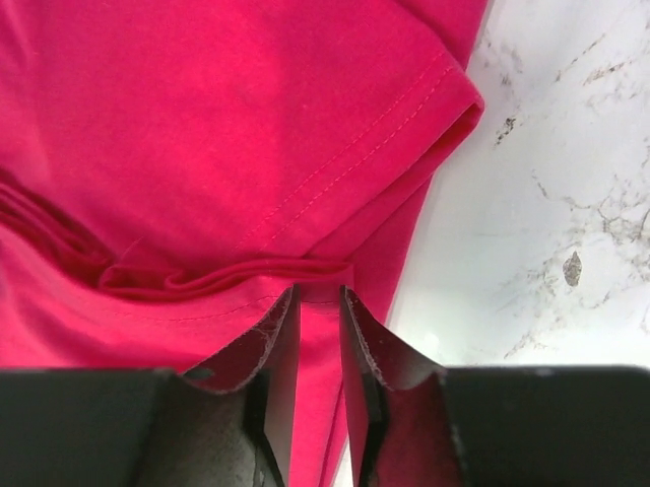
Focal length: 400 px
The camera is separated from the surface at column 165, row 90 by 0.147 m.
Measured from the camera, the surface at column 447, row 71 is 0.121 m away.
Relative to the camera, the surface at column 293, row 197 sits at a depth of 0.150 m.
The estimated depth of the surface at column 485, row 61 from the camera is 0.124 m.
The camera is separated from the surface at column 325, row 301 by 0.159 m.
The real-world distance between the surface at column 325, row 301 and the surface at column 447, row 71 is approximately 0.093 m.
